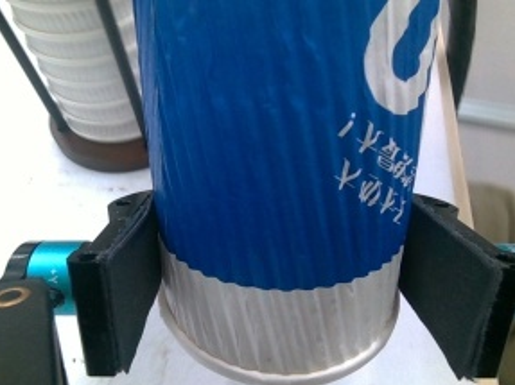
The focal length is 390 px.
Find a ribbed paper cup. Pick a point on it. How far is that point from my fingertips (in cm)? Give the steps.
Where the fingertips would meet: at (278, 236), depth ≈ 11.2 cm
Ribbed paper cup: at (286, 81), depth ≈ 5.9 cm
Forward = object depth − fingertip depth = 5.9 − 11.2 = -5.3 cm
Right of the fingertips ≈ -0.4 cm
Down from the fingertips ≈ -2.7 cm
Total distance = √(forward² + right² + down²) = √((-5.3)² + (-0.4)² + (-2.7)²) = 6.0 cm
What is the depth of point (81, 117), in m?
0.234
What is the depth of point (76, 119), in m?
0.238
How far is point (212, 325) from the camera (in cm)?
8.5
